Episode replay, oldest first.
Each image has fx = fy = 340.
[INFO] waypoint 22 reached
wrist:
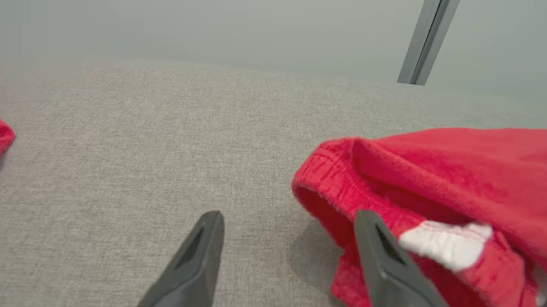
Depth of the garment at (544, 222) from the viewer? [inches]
4.7 in

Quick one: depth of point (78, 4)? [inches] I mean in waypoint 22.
23.9 in

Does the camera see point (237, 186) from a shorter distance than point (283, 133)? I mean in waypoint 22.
yes

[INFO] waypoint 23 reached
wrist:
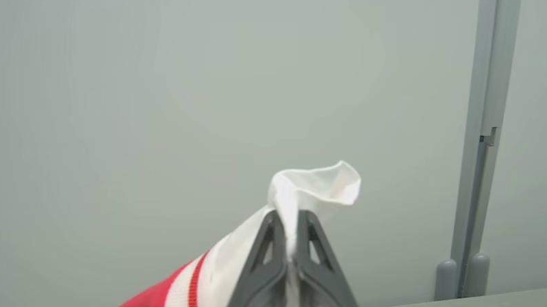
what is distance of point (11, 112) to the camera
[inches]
21.6 in

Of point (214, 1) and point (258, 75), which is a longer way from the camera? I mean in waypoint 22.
point (214, 1)

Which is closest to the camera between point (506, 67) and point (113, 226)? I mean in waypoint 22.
point (113, 226)

